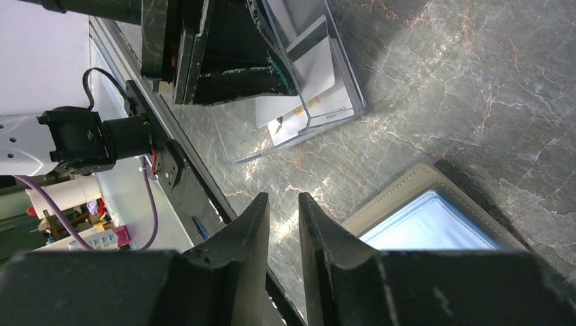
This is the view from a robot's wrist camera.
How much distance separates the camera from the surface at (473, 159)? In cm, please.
In camera coordinates, the surface at (473, 159) has a depth of 16.4 cm.
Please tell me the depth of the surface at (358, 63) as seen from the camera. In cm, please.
In camera coordinates, the surface at (358, 63) has a depth of 19.9 cm.
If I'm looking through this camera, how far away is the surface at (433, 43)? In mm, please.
The surface at (433, 43) lies at roughly 164 mm from the camera.
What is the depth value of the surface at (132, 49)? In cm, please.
The surface at (132, 49) has a depth from the camera of 48.3 cm.
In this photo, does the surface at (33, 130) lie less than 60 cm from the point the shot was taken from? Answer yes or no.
Yes.
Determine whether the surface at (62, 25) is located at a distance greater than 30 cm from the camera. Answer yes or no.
Yes.
